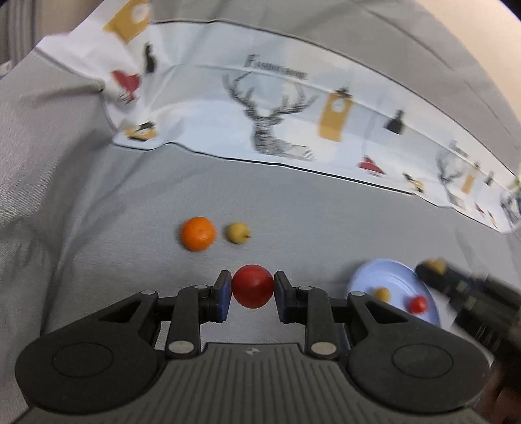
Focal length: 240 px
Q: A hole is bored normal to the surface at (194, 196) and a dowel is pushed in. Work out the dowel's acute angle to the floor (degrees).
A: 90 deg.
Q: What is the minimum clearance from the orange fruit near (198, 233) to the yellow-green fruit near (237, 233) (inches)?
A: 0.7 in.
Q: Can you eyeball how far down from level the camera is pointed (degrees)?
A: 49 deg.
